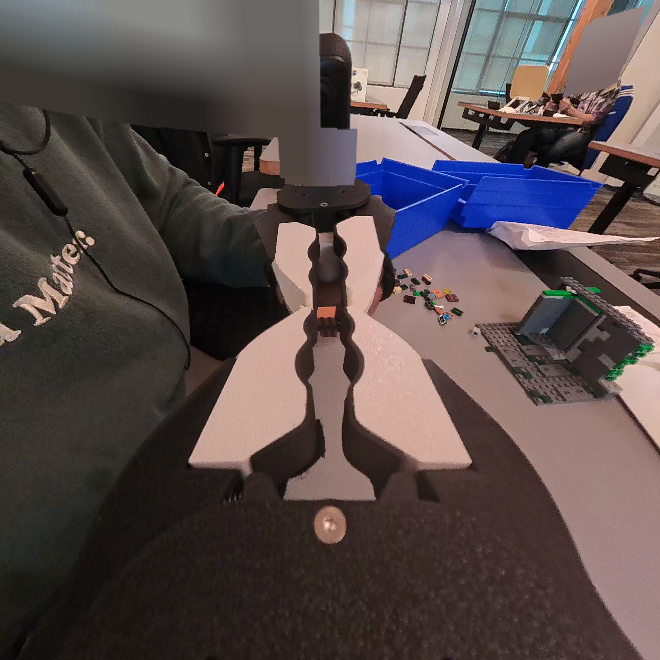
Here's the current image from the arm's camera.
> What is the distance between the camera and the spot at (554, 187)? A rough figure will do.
Approx. 56 cm
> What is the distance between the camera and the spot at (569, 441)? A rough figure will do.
Approx. 27 cm
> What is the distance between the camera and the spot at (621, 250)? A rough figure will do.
Approx. 243 cm
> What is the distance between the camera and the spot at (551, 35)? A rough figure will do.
Approx. 475 cm
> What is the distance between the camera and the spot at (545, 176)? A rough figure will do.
Approx. 70 cm
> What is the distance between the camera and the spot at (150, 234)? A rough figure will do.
Approx. 26 cm
